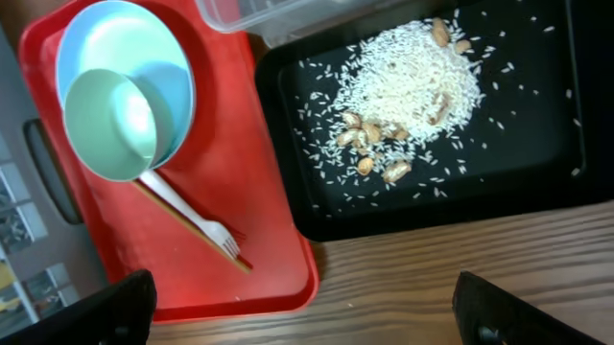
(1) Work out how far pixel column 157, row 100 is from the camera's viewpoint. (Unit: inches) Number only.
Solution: 13.0
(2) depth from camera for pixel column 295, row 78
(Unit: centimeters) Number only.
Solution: 31.2
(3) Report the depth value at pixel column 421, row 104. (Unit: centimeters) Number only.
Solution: 28.1
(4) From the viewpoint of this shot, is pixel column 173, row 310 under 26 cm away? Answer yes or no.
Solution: No
